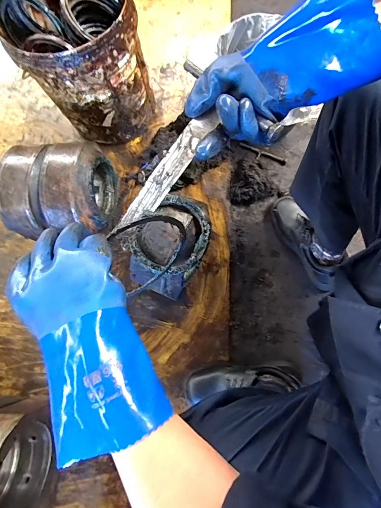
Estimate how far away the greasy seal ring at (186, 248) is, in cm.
56.6
